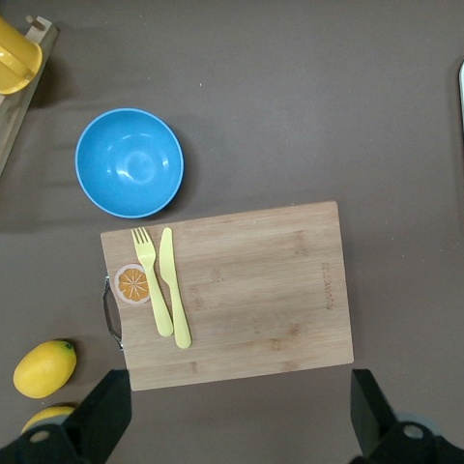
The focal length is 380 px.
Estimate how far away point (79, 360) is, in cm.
55.3
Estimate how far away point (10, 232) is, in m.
0.527
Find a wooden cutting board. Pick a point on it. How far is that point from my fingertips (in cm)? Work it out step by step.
Where the fingertips would meet: at (241, 377), depth ≈ 16.4 cm
Wooden cutting board: at (243, 290), depth ≈ 52.7 cm
Forward = object depth - fingertip depth = 52.7 - 16.4 = 36.3 cm
Right of the fingertips ≈ -2.0 cm
Down from the fingertips ≈ 1.4 cm
Distance = √(forward² + right² + down²) = √(36.3² + (-2.0)² + 1.4²) = 36.4 cm
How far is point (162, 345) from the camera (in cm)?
53.7
